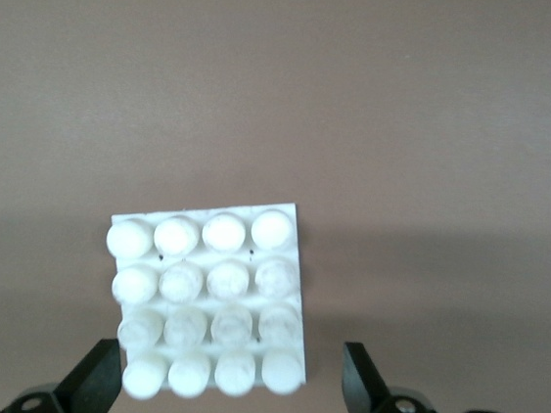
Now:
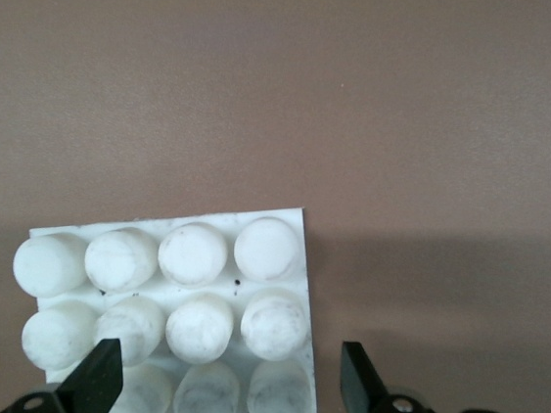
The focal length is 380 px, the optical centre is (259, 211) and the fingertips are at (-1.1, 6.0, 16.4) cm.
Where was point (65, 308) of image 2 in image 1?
[139, 268]
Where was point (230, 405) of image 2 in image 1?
[248, 329]
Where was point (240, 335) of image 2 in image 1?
[254, 284]
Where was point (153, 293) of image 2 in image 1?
[196, 258]
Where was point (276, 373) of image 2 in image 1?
[277, 308]
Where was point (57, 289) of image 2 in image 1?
[134, 255]
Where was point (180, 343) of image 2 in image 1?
[216, 289]
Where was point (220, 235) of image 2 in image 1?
[241, 221]
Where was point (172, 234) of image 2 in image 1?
[211, 220]
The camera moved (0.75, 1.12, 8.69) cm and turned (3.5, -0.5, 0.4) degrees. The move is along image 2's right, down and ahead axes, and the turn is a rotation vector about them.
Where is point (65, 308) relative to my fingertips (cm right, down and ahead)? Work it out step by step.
Same point in image 1: (139, 268)
Lens distortion: small
Corrected for the turn = (139, 268) rotated by (-3.5, 0.5, -0.4) degrees = (142, 293)
Disparity in x = 142 - 65 = 77 px
Pixels from centre = 142 - 259 = -117 px
Depth = (focal length × move right - pixels from centre × move ahead) / disparity = (380 × 0.75 - (-117) × 8.69) / 77 = (285 - (-1016.73)) / 77 = 1301.73 / 77 = 16.9 cm
Right of the camera ≈ -8.8 cm
Down from the camera ≈ 4.4 cm
From the fingertips = (right, down, depth) - fingertips = (-8.8, 4.4, 16.9) - (-1.1, 6.0, 16.4) = (-7.7, -1.6, 0.5) cm
Would closing now pinch that exact spot? no
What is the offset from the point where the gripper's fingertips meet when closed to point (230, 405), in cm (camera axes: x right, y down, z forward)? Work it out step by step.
Same point in image 1: (248, 329)
Lens distortion: small
Corrected for the turn = (248, 329) rotated by (-3.5, 0.5, -0.4) degrees = (252, 355)
Disparity in y = 355 - 405 = -50 px
Pixels from centre = 355 - 211 = 144 px
Depth = (focal length × move down - pixels from centre × move ahead) / disparity = (380 × 1.12 - 144 × 8.69) / (-50) = (425.6 - 1251.36) / (-50) = -825.76 / (-50) = 16.5 cm
Right of the camera = (x - centre x) × depth / focal length = (230 - 259) × 16.5 / 380 = -1.3 cm
Down from the camera = (y - centre y) × depth / focal length = (405 - 211) × 16.5 / 380 = 8.4 cm
From the fingertips = (right, down, depth) - fingertips = (-1.3, 8.4, 16.5) - (-1.1, 6.0, 16.4) = (-0.2, 2.4, 0.1) cm
Would closing now pinch that exact spot? no
